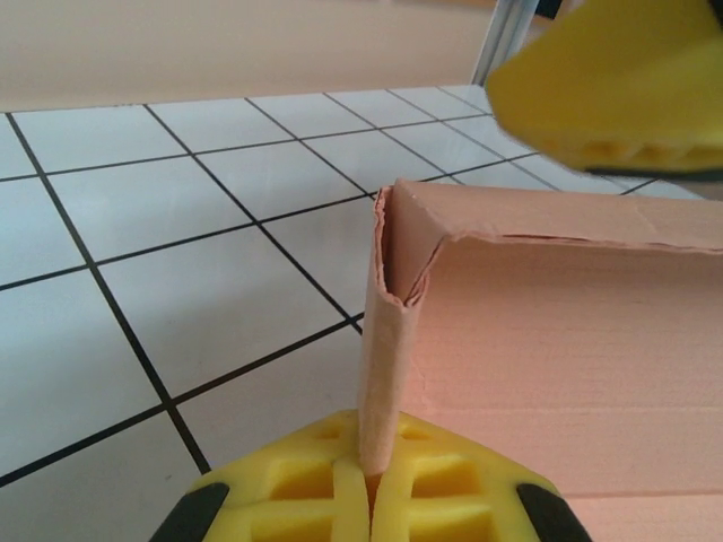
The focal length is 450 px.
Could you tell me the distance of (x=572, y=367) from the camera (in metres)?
0.12

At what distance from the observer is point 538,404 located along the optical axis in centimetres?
12.2

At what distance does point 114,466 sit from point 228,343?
70 mm

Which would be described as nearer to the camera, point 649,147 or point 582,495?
point 649,147

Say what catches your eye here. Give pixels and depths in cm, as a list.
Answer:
- paper box [566,338]: 11.1 cm

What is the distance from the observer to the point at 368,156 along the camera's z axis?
0.41 meters

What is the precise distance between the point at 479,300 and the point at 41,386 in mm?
179

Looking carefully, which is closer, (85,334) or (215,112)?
(85,334)

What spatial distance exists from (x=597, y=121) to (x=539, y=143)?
14mm

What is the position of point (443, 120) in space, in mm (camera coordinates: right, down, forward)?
(100, -182, 530)

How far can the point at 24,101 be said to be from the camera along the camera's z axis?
0.36 metres

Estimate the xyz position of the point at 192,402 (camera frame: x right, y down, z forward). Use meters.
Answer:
(-0.071, 0.055, 0.189)

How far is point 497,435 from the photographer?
0.13 m

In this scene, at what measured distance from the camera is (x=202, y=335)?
216mm

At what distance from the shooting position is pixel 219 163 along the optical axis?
345mm

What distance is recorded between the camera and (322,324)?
9.39 inches

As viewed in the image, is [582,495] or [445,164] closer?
[582,495]

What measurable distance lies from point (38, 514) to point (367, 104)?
0.48m
